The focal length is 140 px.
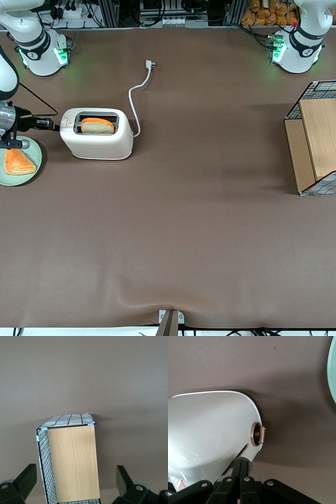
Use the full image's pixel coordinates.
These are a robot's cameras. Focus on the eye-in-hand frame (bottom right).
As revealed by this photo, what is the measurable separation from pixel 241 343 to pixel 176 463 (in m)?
0.19

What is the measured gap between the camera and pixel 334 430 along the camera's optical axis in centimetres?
21.7

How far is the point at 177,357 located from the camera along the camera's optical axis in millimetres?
278

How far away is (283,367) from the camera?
209mm

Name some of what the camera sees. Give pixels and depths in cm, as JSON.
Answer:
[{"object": "toaster", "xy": [199, 432], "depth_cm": 14.6}]

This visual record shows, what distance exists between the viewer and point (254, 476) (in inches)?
4.86

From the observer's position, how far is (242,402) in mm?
222

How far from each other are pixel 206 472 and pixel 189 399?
0.385ft

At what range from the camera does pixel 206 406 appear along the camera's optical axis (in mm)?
182

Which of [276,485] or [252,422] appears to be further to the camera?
[252,422]

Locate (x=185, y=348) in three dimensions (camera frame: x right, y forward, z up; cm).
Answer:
(-12.4, 26.2, 13.3)

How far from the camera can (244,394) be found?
230mm

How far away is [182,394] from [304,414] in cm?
22.8

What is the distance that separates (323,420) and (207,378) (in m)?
0.22

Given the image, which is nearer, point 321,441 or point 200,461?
point 200,461

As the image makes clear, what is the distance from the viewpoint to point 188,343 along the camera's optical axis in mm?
256

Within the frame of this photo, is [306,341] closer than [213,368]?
Yes

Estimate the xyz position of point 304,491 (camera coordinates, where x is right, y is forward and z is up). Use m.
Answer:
(0.111, 0.294, -0.151)
